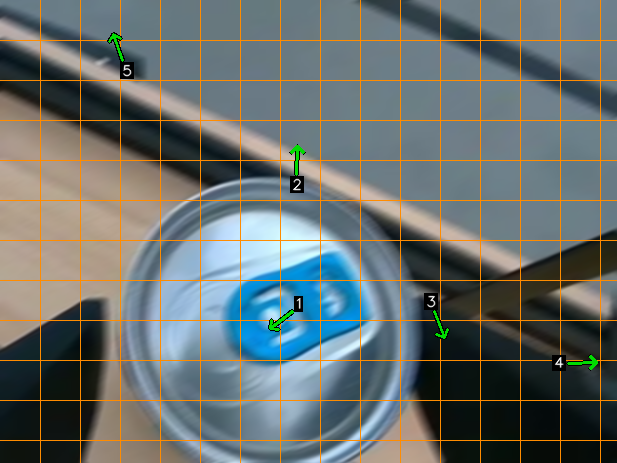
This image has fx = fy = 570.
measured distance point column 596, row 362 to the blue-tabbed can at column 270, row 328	27.2 centimetres
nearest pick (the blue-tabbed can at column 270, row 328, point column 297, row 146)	The blue-tabbed can at column 270, row 328
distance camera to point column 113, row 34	128.5 centimetres
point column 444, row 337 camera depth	9.5 centimetres
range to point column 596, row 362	32.0 centimetres
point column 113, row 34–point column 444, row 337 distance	137.5 centimetres
